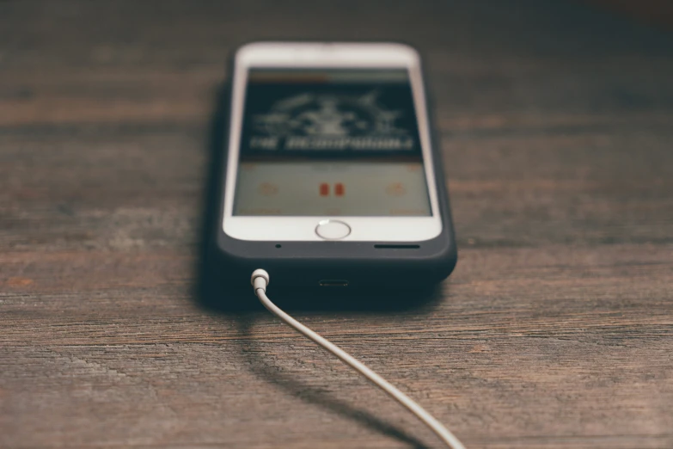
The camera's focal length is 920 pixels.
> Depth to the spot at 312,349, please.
0.252 m, roughly.
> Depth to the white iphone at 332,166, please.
0.294 m, roughly.
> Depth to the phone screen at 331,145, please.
0.301 m, roughly.
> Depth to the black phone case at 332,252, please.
0.259 m, roughly.
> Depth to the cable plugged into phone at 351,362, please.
0.240 m, roughly.
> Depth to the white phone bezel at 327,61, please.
0.332 m, roughly.
